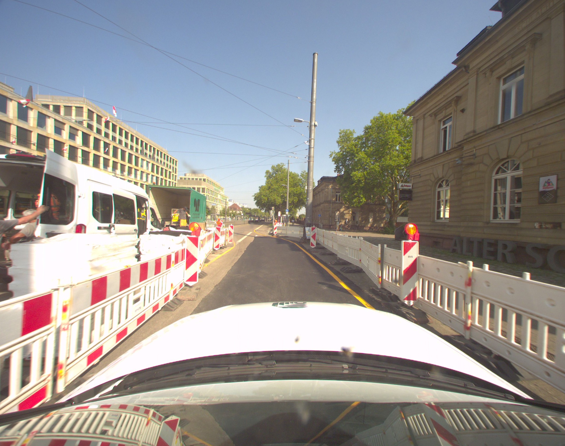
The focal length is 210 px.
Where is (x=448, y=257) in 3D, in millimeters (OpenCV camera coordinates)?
(7646, 1649, 9989)

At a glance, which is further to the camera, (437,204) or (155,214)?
(437,204)

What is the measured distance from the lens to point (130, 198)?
617cm

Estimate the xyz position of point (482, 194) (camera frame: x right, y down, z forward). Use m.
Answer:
(9.35, -1.28, 10.10)

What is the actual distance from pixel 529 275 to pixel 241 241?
14.0 meters

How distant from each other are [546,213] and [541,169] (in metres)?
1.62

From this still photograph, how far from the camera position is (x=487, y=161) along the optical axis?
9931 millimetres

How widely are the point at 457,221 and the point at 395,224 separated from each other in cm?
3510

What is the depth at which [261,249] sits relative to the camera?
36.8 ft

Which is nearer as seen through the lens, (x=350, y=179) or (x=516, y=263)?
(x=516, y=263)

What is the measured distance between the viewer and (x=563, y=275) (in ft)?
21.9

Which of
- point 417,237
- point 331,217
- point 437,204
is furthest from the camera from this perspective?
point 331,217

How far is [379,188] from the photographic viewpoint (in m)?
32.5

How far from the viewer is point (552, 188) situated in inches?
296

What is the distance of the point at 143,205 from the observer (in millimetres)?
7655

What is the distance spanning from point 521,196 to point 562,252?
7.81 ft

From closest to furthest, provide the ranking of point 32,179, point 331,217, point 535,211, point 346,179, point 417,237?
point 32,179
point 535,211
point 417,237
point 346,179
point 331,217

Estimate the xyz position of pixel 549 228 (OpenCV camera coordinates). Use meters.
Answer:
(9.44, 0.25, 7.57)

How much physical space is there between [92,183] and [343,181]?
1477 inches

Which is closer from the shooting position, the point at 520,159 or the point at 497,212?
the point at 520,159

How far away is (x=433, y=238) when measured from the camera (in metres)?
13.7

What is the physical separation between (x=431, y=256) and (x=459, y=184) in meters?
4.97

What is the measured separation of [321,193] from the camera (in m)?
47.1
